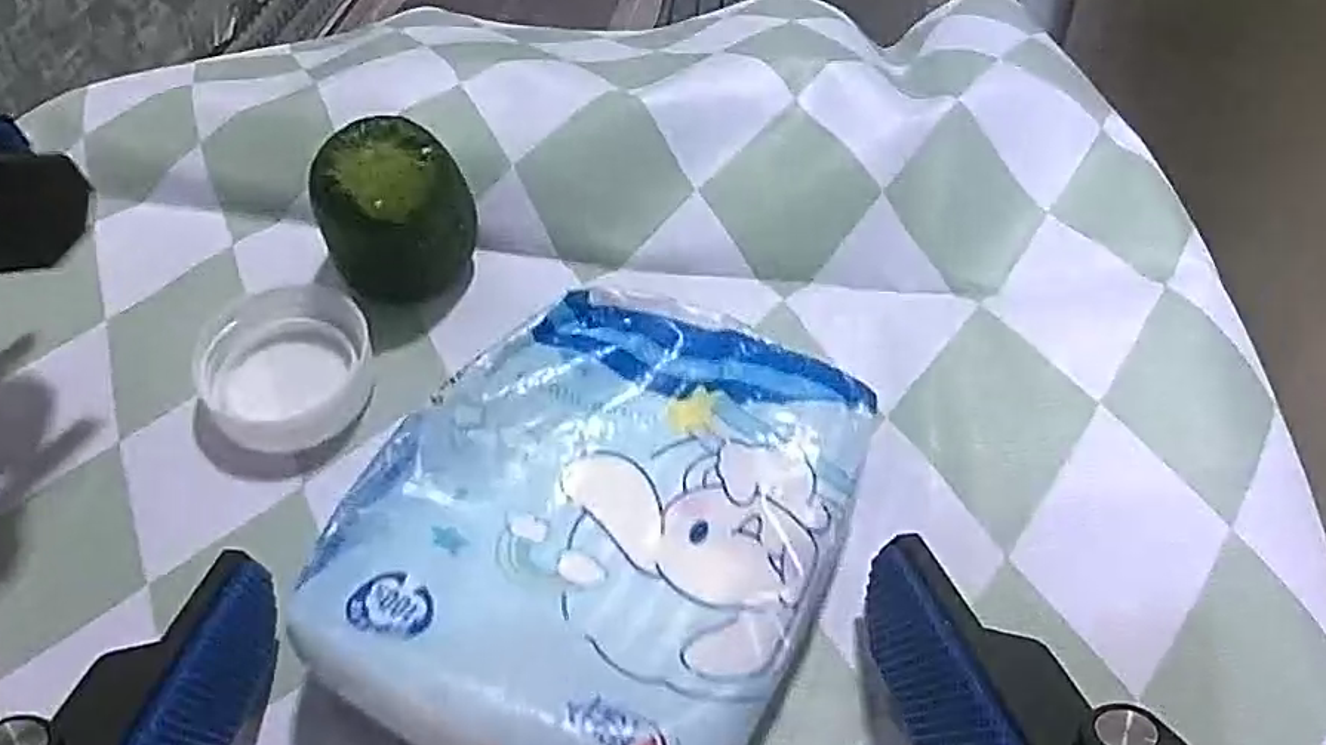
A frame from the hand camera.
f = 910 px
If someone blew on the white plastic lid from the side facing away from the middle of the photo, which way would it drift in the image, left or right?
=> right
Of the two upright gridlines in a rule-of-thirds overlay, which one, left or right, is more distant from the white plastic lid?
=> right
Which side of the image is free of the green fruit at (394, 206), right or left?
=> right
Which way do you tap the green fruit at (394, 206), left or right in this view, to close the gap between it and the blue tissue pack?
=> right
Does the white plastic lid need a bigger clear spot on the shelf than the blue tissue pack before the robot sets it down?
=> no
